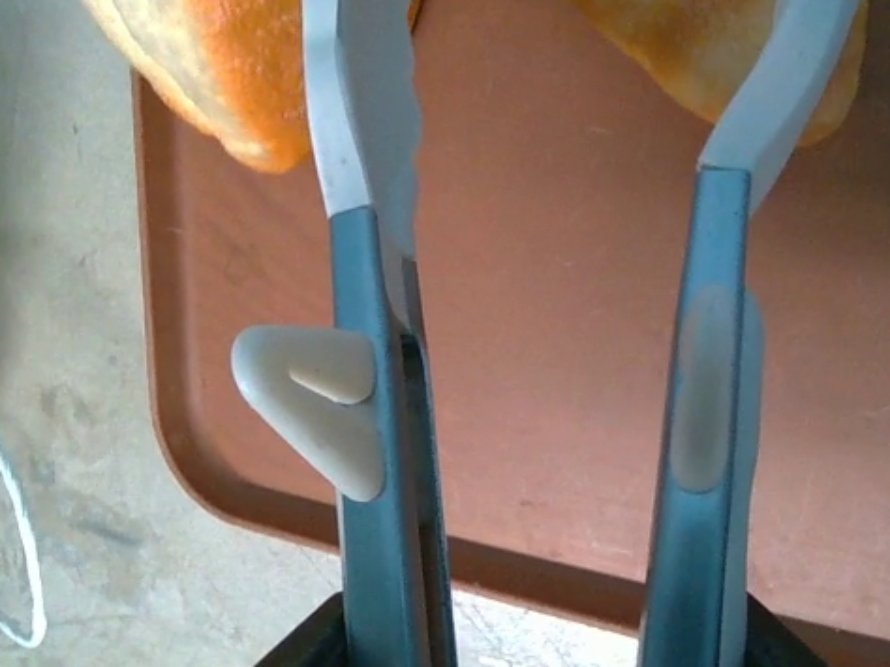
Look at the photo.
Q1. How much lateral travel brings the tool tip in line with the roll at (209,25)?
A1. 7.2 cm to the left to line up with the roll at (209,25).

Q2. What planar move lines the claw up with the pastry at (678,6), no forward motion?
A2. Translate 2.6 cm to the right and 7.1 cm up.

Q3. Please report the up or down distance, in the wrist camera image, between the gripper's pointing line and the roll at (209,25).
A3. Estimate: 6.7 cm up.

